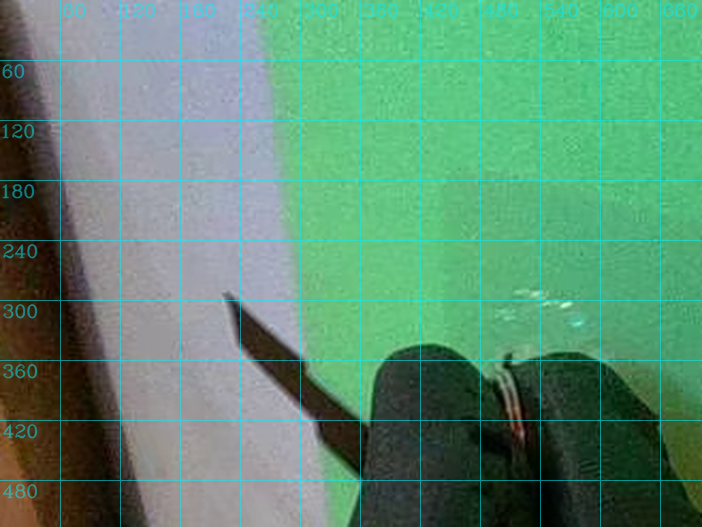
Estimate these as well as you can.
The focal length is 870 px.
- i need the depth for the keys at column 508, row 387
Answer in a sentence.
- Its depth is about 99 millimeters.
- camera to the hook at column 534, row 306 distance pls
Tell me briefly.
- Maybe 115 millimeters.
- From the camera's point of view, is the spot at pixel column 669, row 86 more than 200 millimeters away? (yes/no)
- No
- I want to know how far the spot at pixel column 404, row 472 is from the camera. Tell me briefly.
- Depth: 71 millimeters.
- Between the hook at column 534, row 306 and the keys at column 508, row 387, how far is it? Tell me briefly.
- Around 19 millimeters.
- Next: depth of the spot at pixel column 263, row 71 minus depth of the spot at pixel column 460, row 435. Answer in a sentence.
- It's 123 millimeters deeper.
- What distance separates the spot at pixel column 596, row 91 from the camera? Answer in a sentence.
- It's about 96 millimeters away.
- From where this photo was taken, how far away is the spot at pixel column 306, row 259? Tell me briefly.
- 199 millimeters.
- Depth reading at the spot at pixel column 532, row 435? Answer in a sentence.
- It's 88 millimeters away.
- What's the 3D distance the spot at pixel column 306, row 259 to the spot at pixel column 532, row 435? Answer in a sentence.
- That's roughly 117 millimeters.
